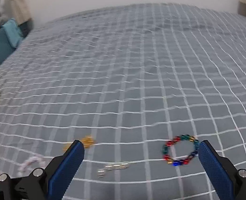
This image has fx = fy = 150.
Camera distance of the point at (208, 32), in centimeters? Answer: Approximately 60.1 cm.
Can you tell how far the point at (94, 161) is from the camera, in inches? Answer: I'd say 9.3 in.
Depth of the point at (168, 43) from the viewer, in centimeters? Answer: Close to 55.5 cm.
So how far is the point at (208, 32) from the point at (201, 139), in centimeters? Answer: I get 62.9 cm.
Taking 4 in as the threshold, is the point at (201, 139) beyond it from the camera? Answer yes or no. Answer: Yes
